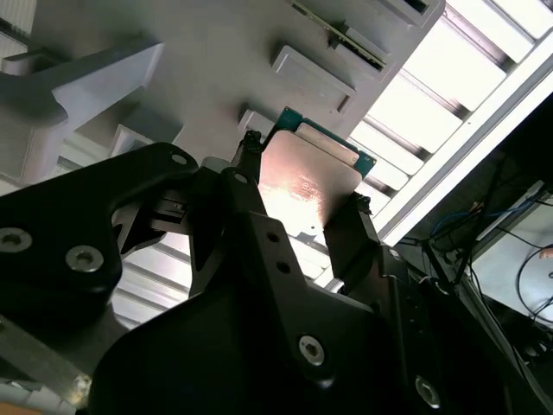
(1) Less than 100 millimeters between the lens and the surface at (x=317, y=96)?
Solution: no
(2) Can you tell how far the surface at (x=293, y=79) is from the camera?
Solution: 223 millimeters
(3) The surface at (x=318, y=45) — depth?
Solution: 221 millimeters
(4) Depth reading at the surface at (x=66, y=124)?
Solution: 121 millimeters
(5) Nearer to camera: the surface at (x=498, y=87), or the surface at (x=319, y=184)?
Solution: the surface at (x=319, y=184)
